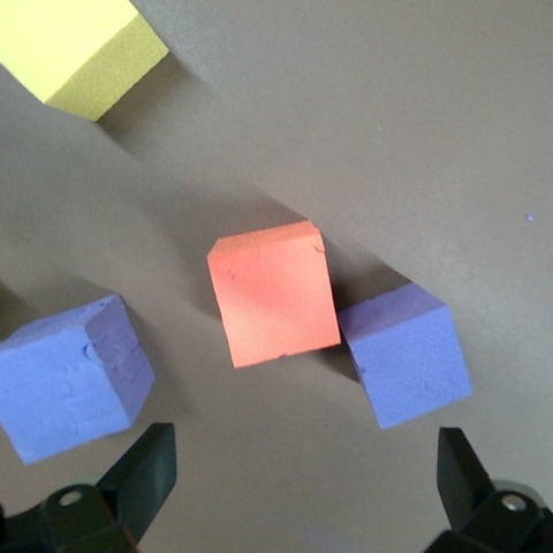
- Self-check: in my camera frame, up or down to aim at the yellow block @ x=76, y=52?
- up
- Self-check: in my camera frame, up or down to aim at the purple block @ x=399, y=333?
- up
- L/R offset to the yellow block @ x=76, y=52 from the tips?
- 10.4 cm left
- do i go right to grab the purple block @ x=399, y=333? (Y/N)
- Y
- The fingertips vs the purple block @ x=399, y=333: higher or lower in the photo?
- lower
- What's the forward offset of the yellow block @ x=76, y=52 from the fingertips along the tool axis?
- 4.5 cm
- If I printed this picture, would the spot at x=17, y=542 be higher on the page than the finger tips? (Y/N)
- N
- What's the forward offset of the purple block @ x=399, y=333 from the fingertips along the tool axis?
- 8.7 cm
